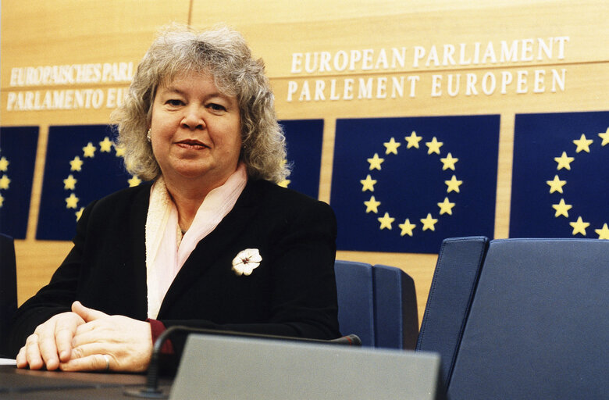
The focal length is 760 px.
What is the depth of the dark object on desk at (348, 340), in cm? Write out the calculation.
Opposite edges: (132, 397), (356, 335)
True size across the view ≈ 25.1 cm
Size in pixels = √((356 − 132)² + (397 − 335)²) = 232 px
Depth = focal length × true size ÷ size in pixels = 760 × 25.1 ÷ 232 = 82.2 cm
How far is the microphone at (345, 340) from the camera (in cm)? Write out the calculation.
Opposite edges: (329, 341), (361, 343)
True size across the view ≈ 6.1 cm
Size in pixels = √((361 − 329)² + (343 − 341)²) = 32 px
Depth = focal length × true size ÷ size in pixels = 760 × 6.1 ÷ 32 = 144.9 cm
